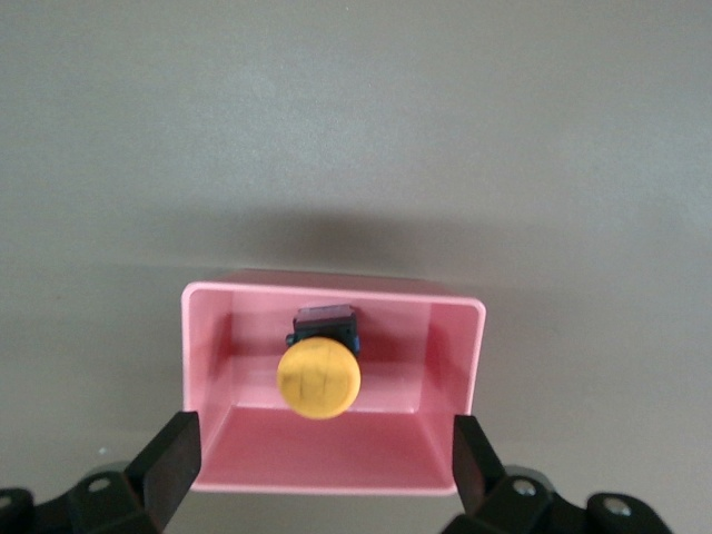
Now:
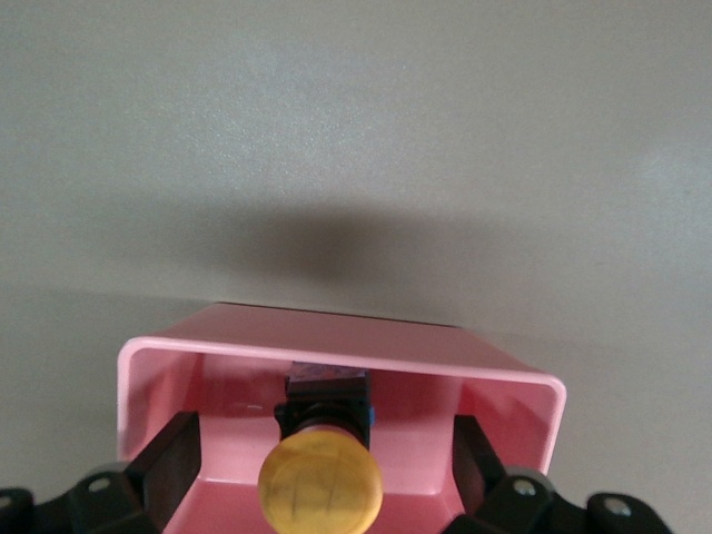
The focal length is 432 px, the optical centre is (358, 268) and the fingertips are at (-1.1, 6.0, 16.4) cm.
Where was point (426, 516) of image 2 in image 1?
[407, 427]
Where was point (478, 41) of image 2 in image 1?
[425, 62]
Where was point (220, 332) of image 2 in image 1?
[246, 279]
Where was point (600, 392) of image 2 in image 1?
[538, 326]
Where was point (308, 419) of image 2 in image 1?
[309, 336]
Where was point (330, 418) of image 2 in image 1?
[324, 335]
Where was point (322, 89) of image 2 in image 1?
[309, 105]
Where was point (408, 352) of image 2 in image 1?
[375, 290]
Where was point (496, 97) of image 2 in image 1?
[441, 103]
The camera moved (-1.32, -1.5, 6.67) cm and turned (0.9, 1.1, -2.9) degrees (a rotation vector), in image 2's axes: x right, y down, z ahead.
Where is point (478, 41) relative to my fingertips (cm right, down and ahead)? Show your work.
Same point in image 1: (425, 62)
Lens distortion: small
Corrected for the turn = (425, 62) rotated by (-0.9, -1.1, 2.9) degrees = (426, 74)
Parallax in x = 426 - 478 = -52 px
Pixels from centre = 426 - 358 = 68 px
Depth = (focal length * move right - pixels from centre * move ahead) / parallax = (432 * (-1.32) - 68 * 6.67) / (-52) = (-570.24 - 453.56) / (-52) = -1023.8 / (-52) = 19.7 cm
Right of the camera = (x - centre x) * depth / focal length = (478 - 358) * 19.7 / 432 = 5.5 cm
Down from the camera = (y - centre y) * depth / focal length = (41 - 268) * 19.7 / 432 = -10.4 cm
From the fingertips = (right, down, depth) - fingertips = (5.5, -10.4, 19.7) - (-1.1, 6.0, 16.4) = (6.6, -16.4, 3.3) cm
Between the fingers? no
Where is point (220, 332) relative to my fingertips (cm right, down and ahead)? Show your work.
Same point in image 1: (246, 279)
Lens distortion: small
Corrected for the turn = (246, 279) rotated by (-0.9, -1.1, 2.9) degrees = (236, 280)
Parallax in y = 280 - 332 = -52 px
Pixels from centre = 280 - 268 = 12 px
Depth = (focal length * move down - pixels from centre * move ahead) / parallax = (432 * (-1.5) - 12 * 6.67) / (-52) = (-648 - 80.04) / (-52) = -728.04 / (-52) = 14.0 cm
Right of the camera = (x - centre x) * depth / focal length = (220 - 358) * 14.0 / 432 = -4.5 cm
Down from the camera = (y - centre y) * depth / focal length = (332 - 268) * 14.0 / 432 = 2.1 cm
From the fingertips = (right, down, depth) - fingertips = (-4.5, 2.1, 14.0) - (-1.1, 6.0, 16.4) = (-3.4, -3.9, -2.4) cm
Between the fingers? no
